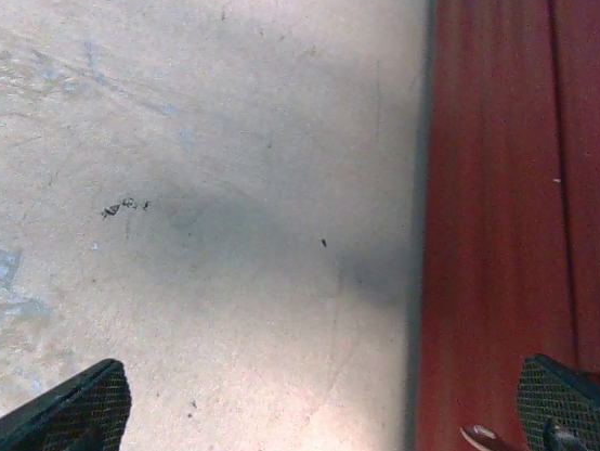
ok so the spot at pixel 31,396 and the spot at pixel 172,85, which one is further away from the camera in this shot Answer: spot at pixel 172,85
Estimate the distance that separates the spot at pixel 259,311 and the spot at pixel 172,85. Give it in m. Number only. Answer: 0.130
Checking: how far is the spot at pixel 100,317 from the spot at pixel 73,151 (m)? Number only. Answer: 0.079
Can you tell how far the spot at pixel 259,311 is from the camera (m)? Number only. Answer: 0.209
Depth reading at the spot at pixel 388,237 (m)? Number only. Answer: 0.249
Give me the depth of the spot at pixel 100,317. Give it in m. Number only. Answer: 0.185
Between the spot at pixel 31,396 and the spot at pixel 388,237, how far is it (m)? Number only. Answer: 0.187
